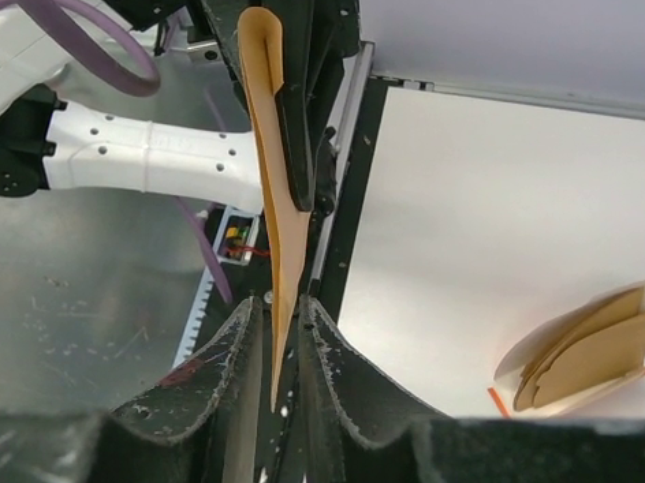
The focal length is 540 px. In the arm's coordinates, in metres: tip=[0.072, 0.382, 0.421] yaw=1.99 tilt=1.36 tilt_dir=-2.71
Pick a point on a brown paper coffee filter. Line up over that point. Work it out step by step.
Brown paper coffee filter: at (258, 25)
Where the gripper would land: (306, 457)
Offset right in the image ≈ -0.007 m
Offset up in the image ≈ 0.088 m
Image right, in the arm's axes = (cos(yaw), sin(yaw)) = (cos(1.99), sin(1.99)) = (-0.407, 0.913)
Image up, in the arm's axes = (-sin(yaw), cos(yaw)) = (-0.913, -0.407)
Move = offset right × image right + offset up × image up = -0.007 × (-0.407, 0.913) + 0.088 × (-0.913, -0.407) = (-0.077, -0.042) m
New position = tip + move = (0.072, 0.382) + (-0.077, -0.042) = (-0.005, 0.340) m
Distance to move = √((-0.077)² + (-0.042)²) = 0.088 m
Lined up already (within 0.02 m)? 0.088 ≥ 0.02, so no
